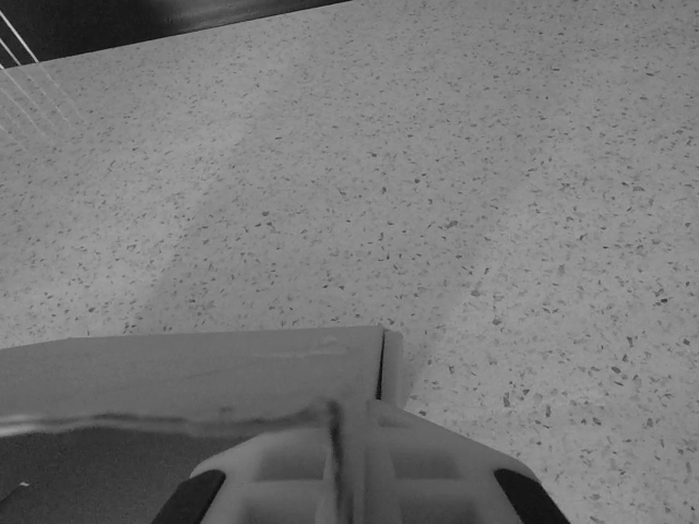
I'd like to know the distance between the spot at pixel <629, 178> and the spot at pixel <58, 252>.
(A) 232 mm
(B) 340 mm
B
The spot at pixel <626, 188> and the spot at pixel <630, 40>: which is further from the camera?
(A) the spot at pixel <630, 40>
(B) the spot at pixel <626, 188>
A
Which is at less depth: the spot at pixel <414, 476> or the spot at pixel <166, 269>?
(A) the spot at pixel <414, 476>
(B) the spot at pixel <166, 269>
A
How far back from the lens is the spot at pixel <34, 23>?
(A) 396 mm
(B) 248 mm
A
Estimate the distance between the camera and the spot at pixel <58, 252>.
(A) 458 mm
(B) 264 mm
B
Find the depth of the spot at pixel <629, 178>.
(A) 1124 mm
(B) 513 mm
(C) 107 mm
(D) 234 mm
D
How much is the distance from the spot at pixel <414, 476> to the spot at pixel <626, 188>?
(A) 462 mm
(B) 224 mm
B
